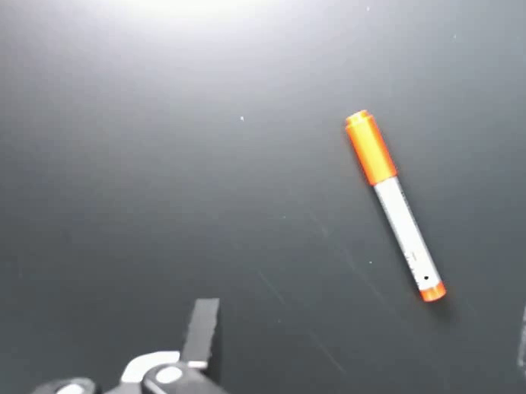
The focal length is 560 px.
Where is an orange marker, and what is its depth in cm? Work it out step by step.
Pixel: (406, 229)
Opposite edges: (355, 113), (435, 300)
Span in the image = √((435 - 355)² + (300 - 113)²) = 203 px
True span ≈ 14.1 cm
Depth = focal length × true span / span in the image = 560 × 14.1 / 203 = 38.9 cm
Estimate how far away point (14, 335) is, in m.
0.464
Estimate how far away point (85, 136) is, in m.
0.424
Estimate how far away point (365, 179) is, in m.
0.398
